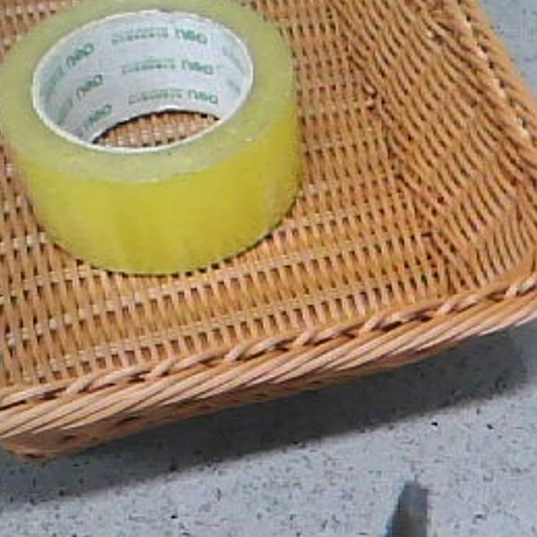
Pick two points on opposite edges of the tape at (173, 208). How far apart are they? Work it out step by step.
Real size ≈ 10.3 cm
Edges: (8, 145), (297, 118)
Size in the image = sqrt((297 - 8)^2 + (145 - 118)^2) = 290 px
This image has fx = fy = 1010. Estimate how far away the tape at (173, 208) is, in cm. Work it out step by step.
Depth = focal length * real size / size in the image = 1010 * 10.3 / 290 = 35.9 cm
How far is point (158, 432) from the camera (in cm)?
36.7
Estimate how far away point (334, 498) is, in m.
0.353
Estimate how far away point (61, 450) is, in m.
0.355
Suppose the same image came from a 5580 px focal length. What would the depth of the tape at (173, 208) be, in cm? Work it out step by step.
Depth = focal length * real size / size in the image = 5580 * 10.3 / 290 = 198.2 cm
